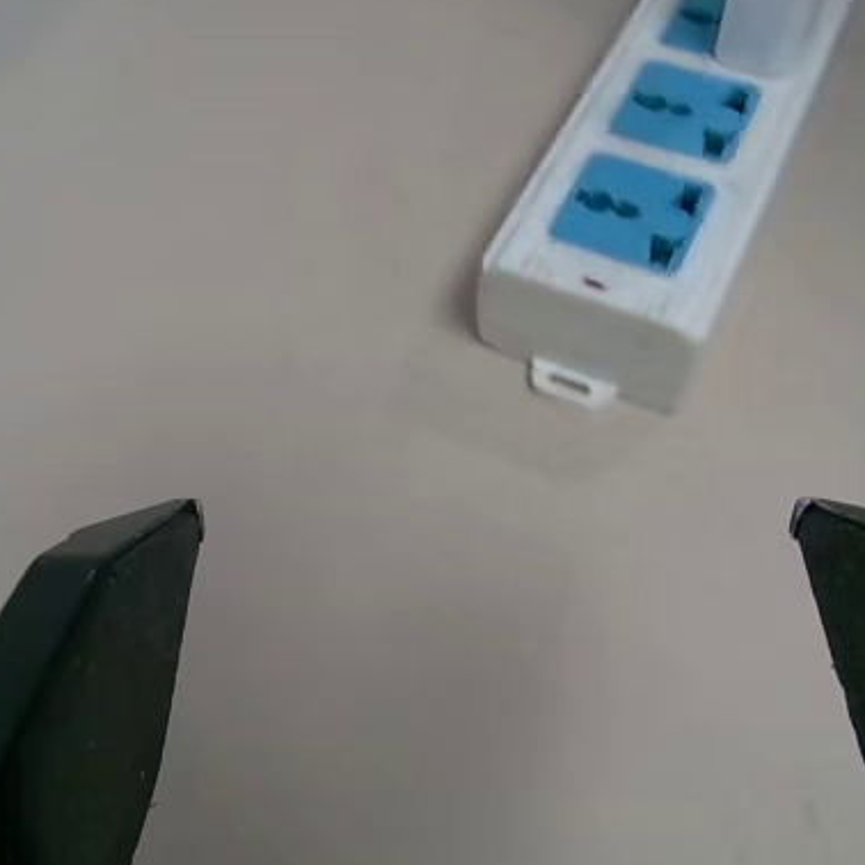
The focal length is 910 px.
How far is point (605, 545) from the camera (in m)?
0.210
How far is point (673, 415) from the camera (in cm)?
22.7
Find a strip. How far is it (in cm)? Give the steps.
Pixel: (662, 188)
Edge pixels: (581, 98), (776, 184)
Apparent size = √((776 − 581)² + (184 − 98)²) = 213 px
Actual size ≈ 5.5 cm
Depth = focal length × actual size / apparent size = 910 × 5.5 / 213 = 23.5 cm
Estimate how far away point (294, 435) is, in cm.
23.1
